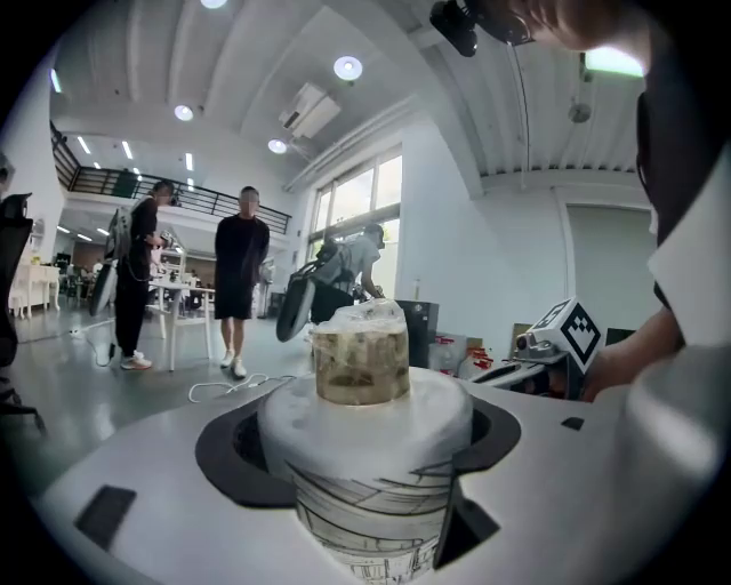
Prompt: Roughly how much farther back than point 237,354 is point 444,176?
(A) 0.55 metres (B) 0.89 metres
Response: B

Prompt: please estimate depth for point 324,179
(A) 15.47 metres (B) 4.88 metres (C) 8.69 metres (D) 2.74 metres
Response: B

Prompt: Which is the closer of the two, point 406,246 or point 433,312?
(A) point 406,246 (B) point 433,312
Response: B

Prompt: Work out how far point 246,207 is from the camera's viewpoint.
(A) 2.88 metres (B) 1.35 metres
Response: B

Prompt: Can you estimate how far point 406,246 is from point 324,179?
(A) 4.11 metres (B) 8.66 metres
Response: A

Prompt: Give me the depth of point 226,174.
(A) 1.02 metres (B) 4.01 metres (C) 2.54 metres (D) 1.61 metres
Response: B

